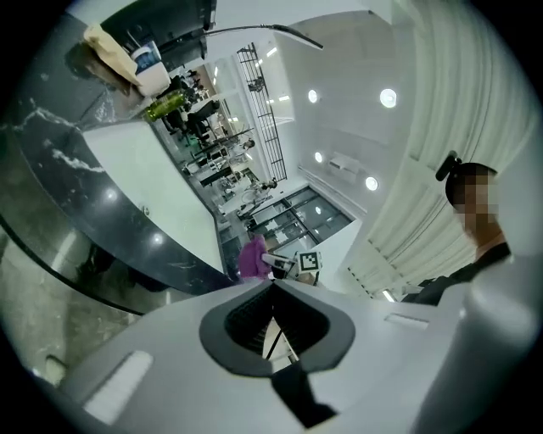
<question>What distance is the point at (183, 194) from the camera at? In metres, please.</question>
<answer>0.36 m.</answer>
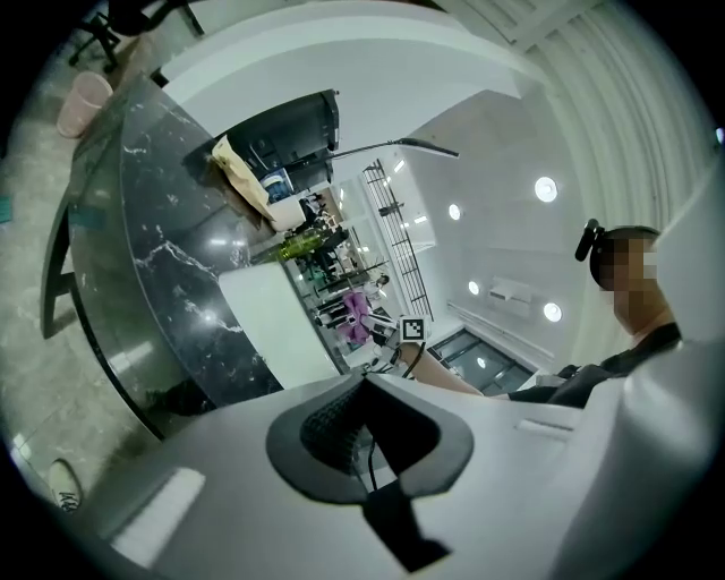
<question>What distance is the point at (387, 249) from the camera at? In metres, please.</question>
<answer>5.94 m.</answer>
